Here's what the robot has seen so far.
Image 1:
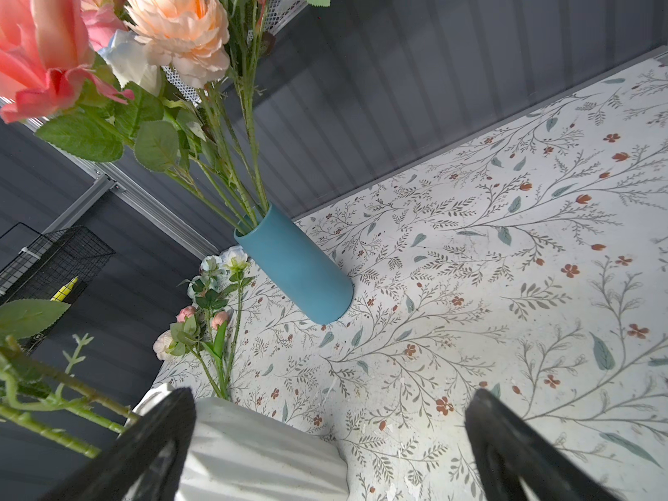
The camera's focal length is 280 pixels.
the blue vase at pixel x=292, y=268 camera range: 16.3 in
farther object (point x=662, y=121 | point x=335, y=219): point x=335, y=219
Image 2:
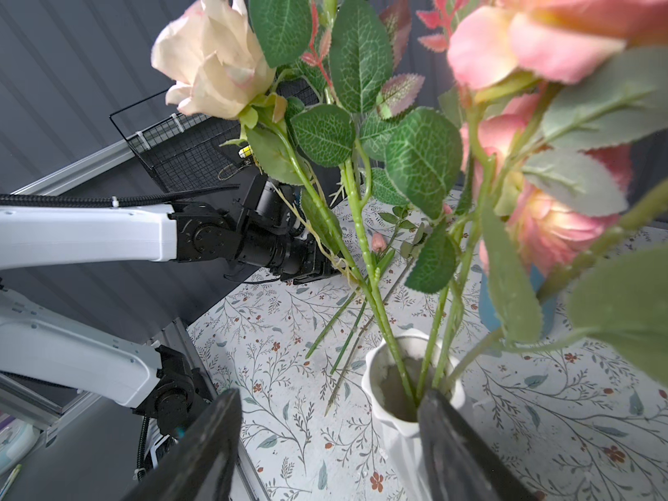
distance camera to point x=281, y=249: 16.8 in
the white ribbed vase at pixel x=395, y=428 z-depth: 7.3 in
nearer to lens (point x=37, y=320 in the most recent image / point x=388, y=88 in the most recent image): point x=388, y=88 in the most recent image
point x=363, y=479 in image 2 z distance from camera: 14.4 in
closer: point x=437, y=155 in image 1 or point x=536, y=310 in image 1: point x=536, y=310 in image 1
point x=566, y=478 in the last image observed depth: 12.3 in
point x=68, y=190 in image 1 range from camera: 28.9 in
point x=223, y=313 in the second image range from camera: 26.8 in
